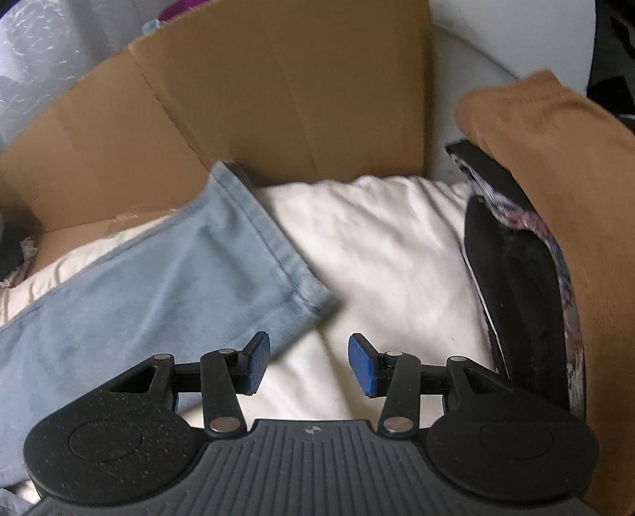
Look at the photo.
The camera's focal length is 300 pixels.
Q: Guess how far point column 384, row 179 is from the lens. Answer in inches. Just the number.
A: 10.5
Q: What's the 3D distance point column 384, row 179 to point column 399, row 108, in inches? Just the number.
A: 2.8
Q: Along the viewing direction, how far away is point column 286, row 322, in inches? Just the number.
A: 7.5
Q: Tell me the distance between the camera and point column 96, row 185. Answer in inches. Just the number.
A: 12.9
Q: Quick one: depth of point column 399, row 108, in inches? Just the number.
A: 8.4
